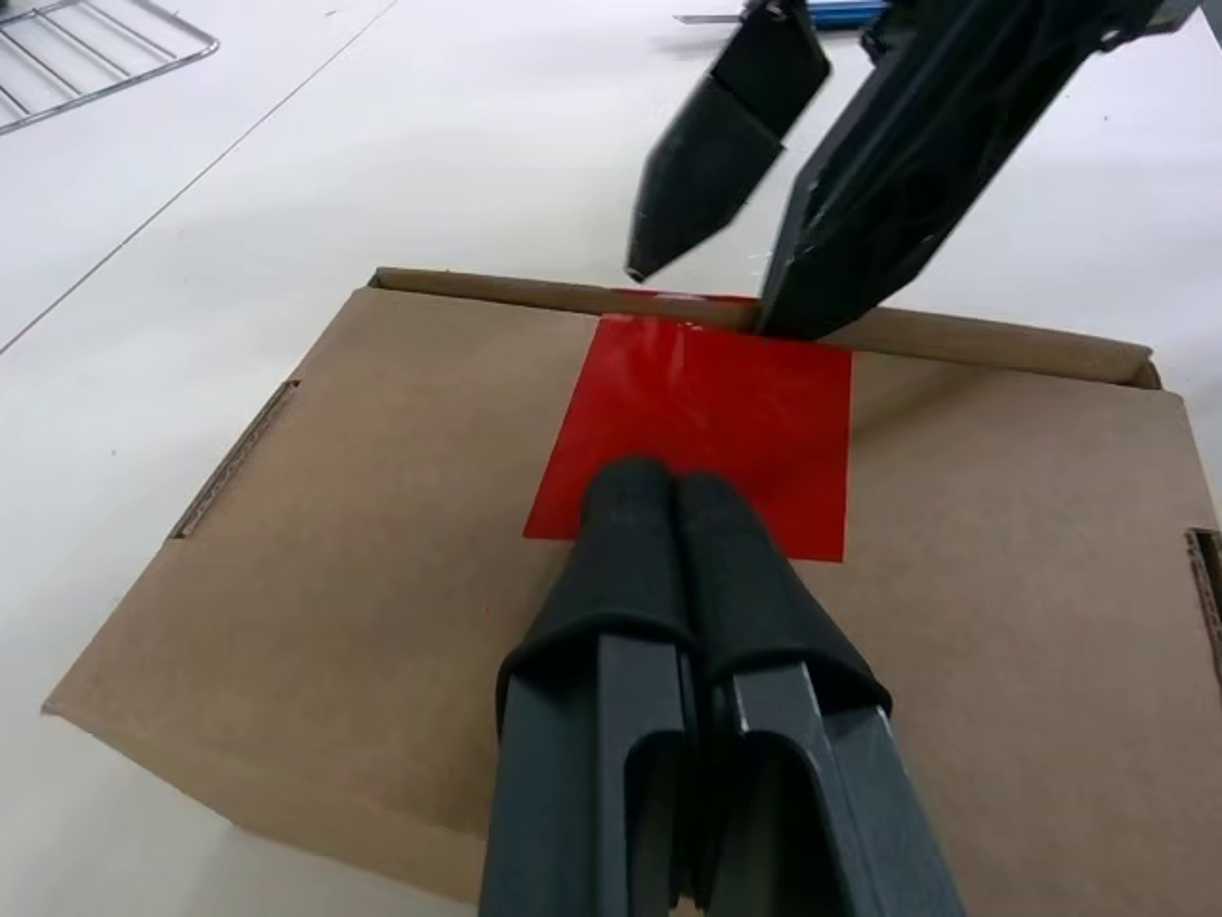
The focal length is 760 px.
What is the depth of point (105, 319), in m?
0.276
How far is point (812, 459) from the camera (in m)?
0.115
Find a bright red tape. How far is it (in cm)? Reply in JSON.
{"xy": [749, 409], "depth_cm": 12.1}
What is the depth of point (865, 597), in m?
0.100
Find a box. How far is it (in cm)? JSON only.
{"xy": [294, 663], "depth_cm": 9.8}
